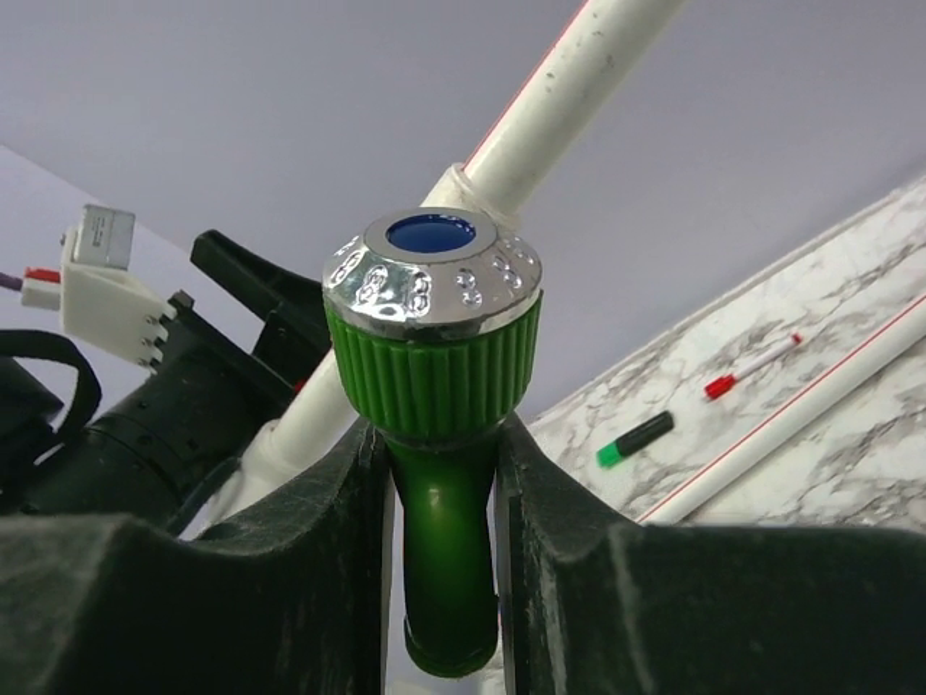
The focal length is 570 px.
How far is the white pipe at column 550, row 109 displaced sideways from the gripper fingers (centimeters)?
3.2 cm right

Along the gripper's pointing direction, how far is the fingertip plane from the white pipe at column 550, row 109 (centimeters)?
8.7 cm

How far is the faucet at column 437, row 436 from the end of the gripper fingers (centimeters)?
4.6 cm

